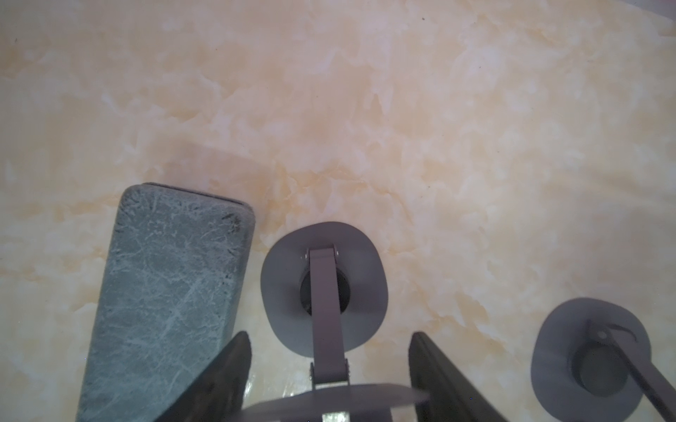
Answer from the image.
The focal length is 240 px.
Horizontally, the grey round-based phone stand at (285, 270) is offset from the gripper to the left.
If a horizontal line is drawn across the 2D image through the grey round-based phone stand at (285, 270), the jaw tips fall below it.
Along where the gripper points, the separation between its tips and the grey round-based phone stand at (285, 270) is 6.1 cm.
